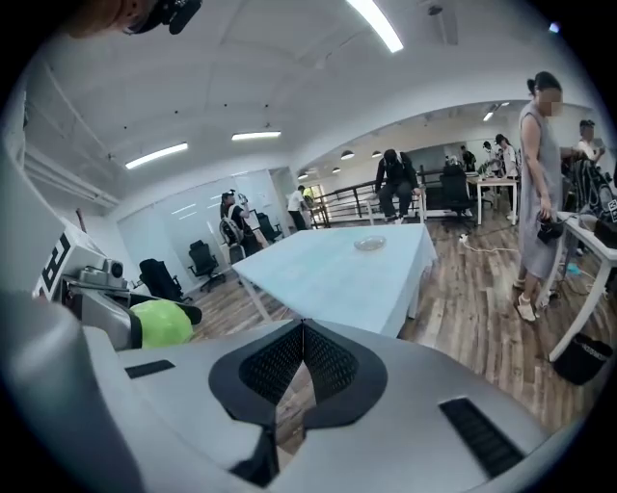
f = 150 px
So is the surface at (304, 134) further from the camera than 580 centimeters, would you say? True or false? False.
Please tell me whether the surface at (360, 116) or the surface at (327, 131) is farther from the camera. The surface at (327, 131).
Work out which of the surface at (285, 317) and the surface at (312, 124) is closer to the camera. The surface at (285, 317).
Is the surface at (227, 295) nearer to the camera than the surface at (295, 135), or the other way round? The surface at (227, 295).
